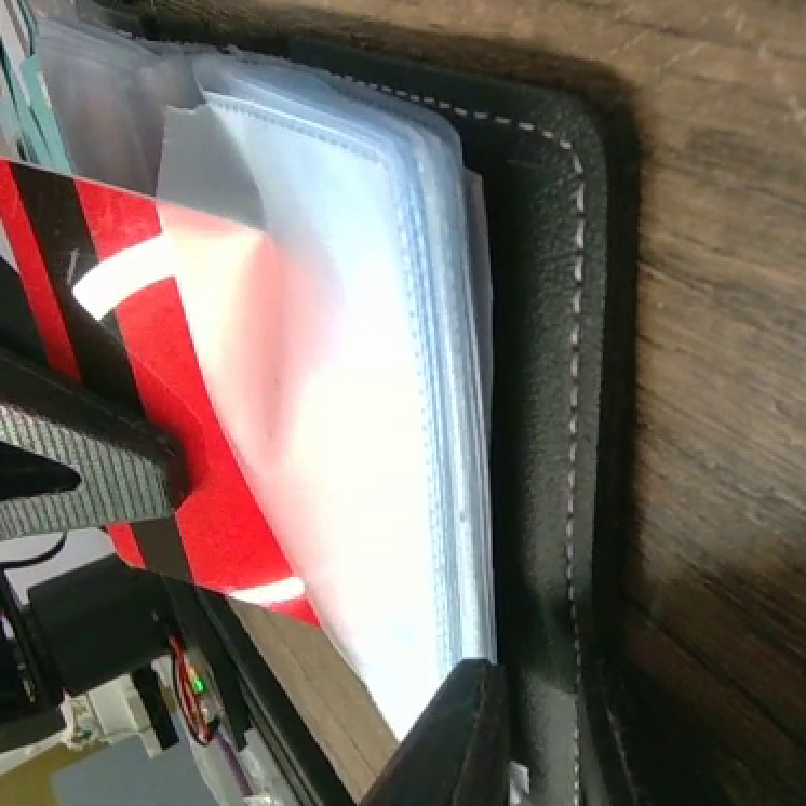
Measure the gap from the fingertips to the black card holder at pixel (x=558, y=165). ~2.4 in
